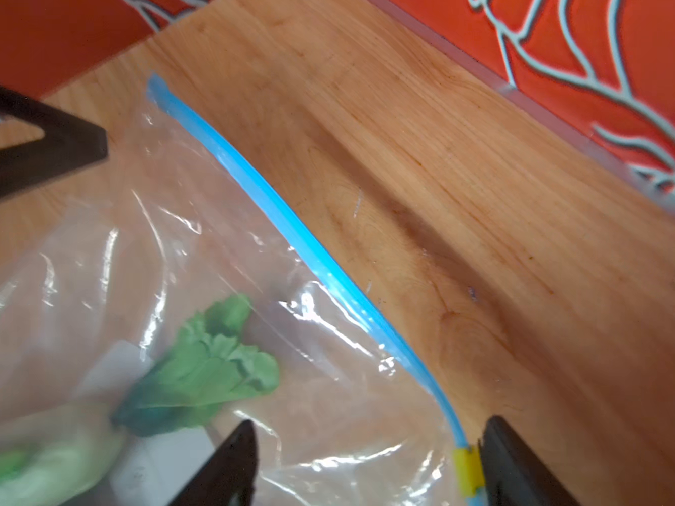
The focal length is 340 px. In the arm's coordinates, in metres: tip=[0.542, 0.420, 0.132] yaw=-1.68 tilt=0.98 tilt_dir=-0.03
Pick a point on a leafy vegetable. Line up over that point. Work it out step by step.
Leafy vegetable: at (214, 364)
Going straight down, the gripper lands at: (393, 437)
Error right in the image ≈ -0.102 m
Error up in the image ≈ 0.036 m
Image right, in the arm's axes = (cos(yaw), sin(yaw)) = (cos(-1.68), sin(-1.68)) = (-0.109, -0.994)
Image up, in the arm's axes = (-sin(yaw), cos(yaw)) = (0.994, -0.109)
Move = error right · image right + error up · image up = -0.102 · (-0.109, -0.994) + 0.036 · (0.994, -0.109) = (0.047, 0.097) m
Target = tip + move = (0.542, 0.420) + (0.047, 0.097) = (0.589, 0.517) m
Distance to move = √(0.047² + 0.097²) = 0.108 m
Lined up to begin with (within 0.02 m)? 0.108 ≥ 0.02, so no
